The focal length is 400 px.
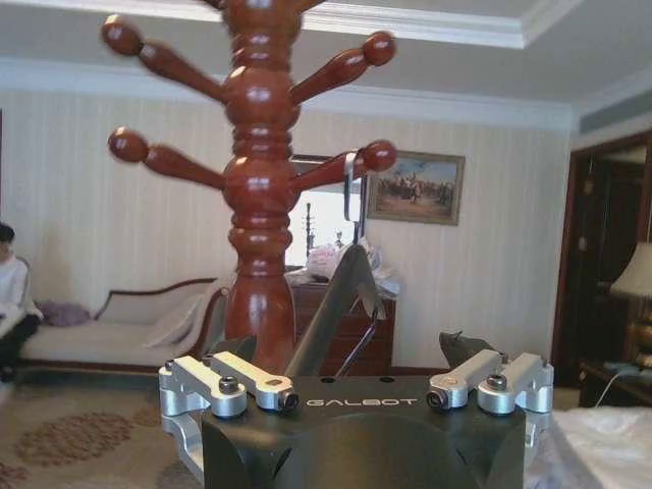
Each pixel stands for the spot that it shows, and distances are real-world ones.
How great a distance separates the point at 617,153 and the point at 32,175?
4.744 meters

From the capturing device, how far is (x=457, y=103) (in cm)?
350.8

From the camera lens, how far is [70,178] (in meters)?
3.342

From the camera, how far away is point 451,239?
11.708 feet

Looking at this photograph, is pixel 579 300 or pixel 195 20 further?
pixel 579 300

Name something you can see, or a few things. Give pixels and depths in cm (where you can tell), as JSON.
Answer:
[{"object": "hanger", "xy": [342, 306]}, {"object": "wooden stand", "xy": [260, 193], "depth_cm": 42.2}]

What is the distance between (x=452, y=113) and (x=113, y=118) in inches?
113.83

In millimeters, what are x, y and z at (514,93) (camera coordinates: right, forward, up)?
(1535, 3345, 1315)

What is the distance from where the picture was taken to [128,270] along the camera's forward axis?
11.184 ft

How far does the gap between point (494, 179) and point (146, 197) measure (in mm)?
3022

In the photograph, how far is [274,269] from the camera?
1.466 ft

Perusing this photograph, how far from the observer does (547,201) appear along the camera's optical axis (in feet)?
11.808

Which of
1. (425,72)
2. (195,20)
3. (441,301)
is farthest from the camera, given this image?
(441,301)

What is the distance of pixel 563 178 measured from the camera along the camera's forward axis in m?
3.597

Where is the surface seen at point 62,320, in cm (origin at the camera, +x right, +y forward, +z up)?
(-208.4, 309.2, -54.1)

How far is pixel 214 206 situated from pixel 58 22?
1.582 m

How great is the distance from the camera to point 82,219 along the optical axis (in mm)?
3364

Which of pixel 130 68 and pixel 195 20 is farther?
pixel 130 68
